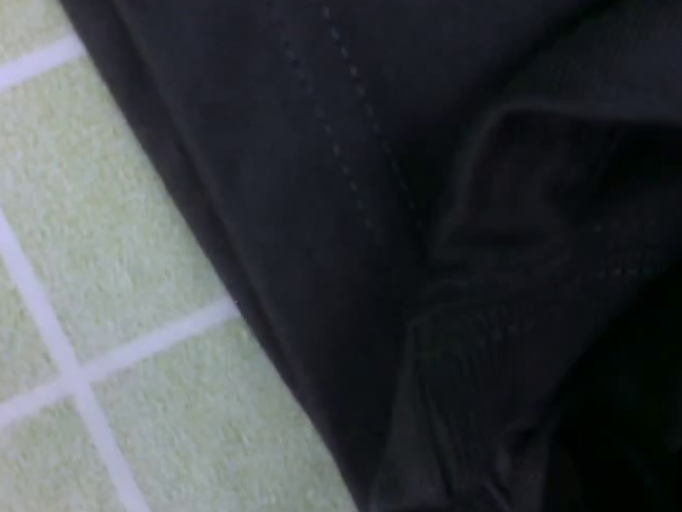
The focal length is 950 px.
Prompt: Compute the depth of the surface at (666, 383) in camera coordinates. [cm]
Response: roughly 12.5 cm

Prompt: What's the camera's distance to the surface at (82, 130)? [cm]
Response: roughly 12.1 cm

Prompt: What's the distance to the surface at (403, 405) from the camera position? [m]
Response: roughly 0.127 m

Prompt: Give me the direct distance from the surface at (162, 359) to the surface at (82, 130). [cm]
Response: roughly 3.2 cm

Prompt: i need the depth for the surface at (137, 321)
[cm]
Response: roughly 12.6 cm

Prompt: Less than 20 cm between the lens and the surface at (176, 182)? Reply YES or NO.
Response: YES

